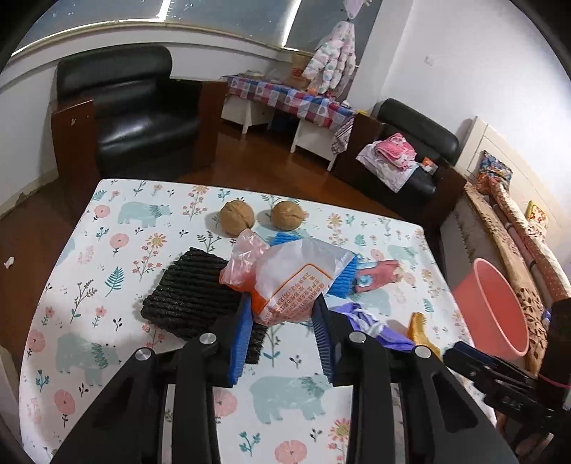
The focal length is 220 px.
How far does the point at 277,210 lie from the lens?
241 mm

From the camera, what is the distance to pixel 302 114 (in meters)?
1.457

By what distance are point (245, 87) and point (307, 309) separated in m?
2.010

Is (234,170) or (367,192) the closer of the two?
(234,170)

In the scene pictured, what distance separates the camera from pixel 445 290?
9.92 inches

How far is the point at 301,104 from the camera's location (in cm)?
141.2

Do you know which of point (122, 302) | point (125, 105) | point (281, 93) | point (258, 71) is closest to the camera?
point (122, 302)

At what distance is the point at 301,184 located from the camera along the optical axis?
1.397 metres

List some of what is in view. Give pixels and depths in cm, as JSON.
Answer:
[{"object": "black mat", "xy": [193, 296], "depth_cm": 15.3}]

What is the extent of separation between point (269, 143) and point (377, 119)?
3.274 ft

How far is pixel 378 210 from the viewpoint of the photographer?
1.421 meters

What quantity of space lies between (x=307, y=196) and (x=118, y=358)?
50.74 inches

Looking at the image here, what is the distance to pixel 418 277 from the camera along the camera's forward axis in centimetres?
26.6

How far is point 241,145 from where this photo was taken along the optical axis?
163.4cm

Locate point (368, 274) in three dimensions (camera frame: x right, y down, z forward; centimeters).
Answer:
(8.6, 3.3, 21.1)

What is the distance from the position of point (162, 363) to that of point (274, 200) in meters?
0.235

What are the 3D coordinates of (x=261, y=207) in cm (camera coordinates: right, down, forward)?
(-2.7, -4.3, 26.5)
